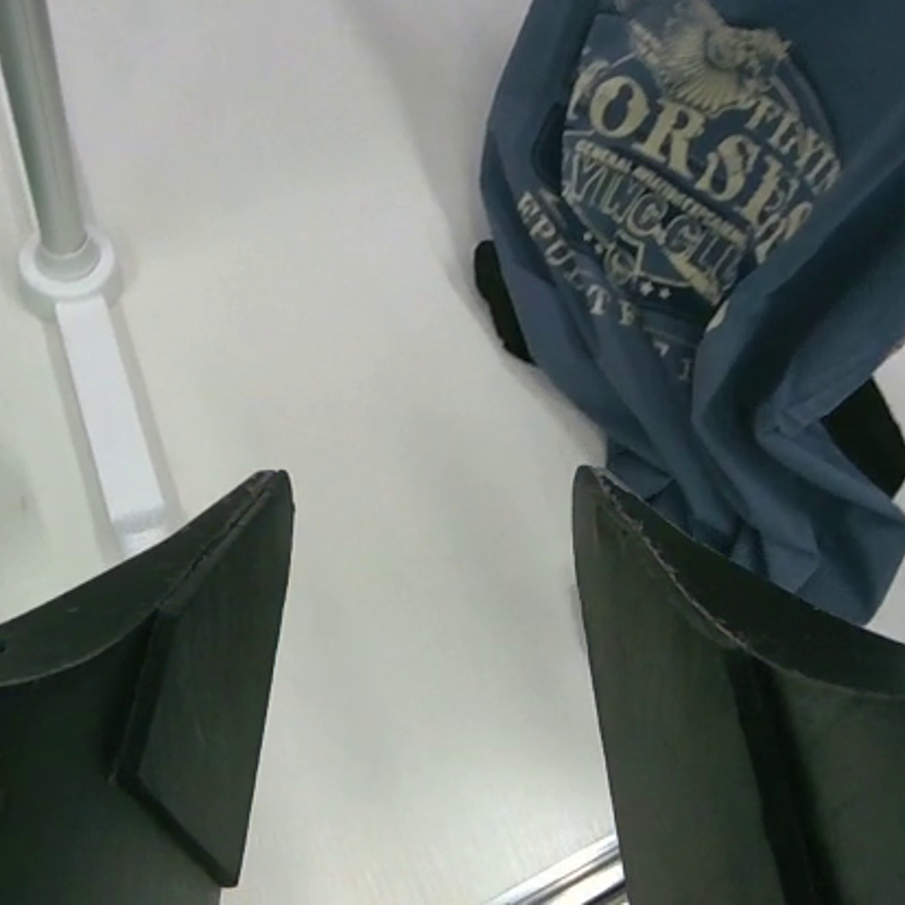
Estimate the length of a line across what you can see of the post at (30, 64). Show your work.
Actual size ≈ 2.4 cm
Opposite edges: (0, 71), (56, 59)
Size in pixels = sqrt((56 - 0)^2 + (71 - 59)^2) = 57 px
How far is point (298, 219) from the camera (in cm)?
58.2
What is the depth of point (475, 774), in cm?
44.4
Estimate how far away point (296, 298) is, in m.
0.55
